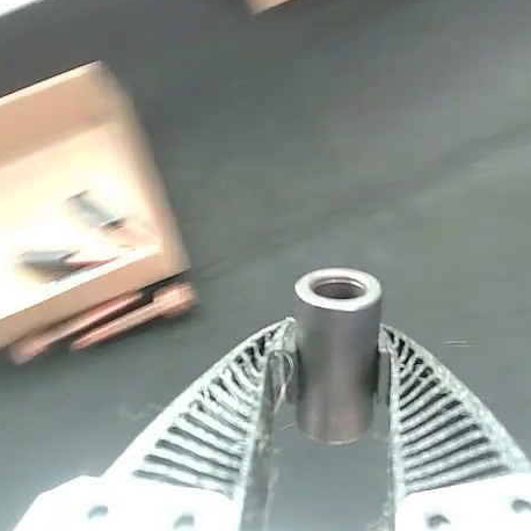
The longest measurement of the sleeve is around 4.3cm.
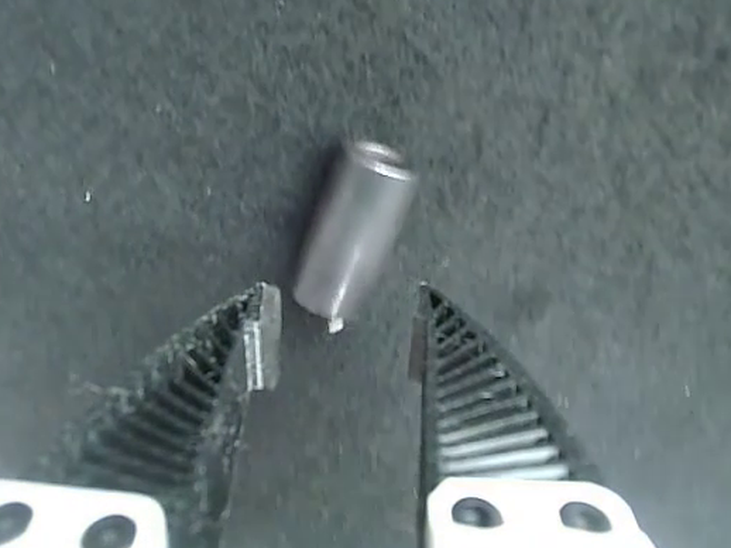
The longest measurement of the dark grey sleeve is around 4.1cm.
